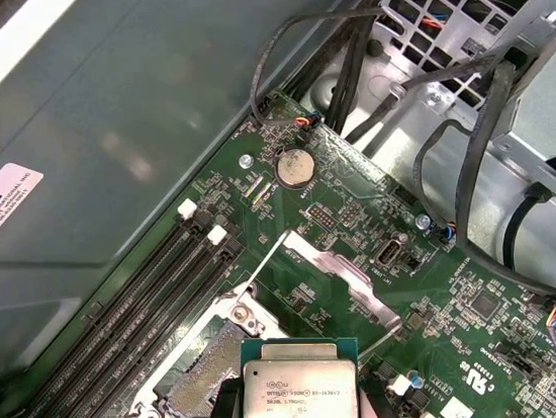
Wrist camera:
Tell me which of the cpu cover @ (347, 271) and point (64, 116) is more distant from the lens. The cpu cover @ (347, 271)
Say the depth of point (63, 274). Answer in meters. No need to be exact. 0.17 meters
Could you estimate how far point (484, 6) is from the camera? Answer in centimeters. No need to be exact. 17 centimeters
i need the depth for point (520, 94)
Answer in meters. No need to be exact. 0.14 meters
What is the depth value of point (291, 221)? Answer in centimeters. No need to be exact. 22 centimeters
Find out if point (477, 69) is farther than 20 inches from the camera No
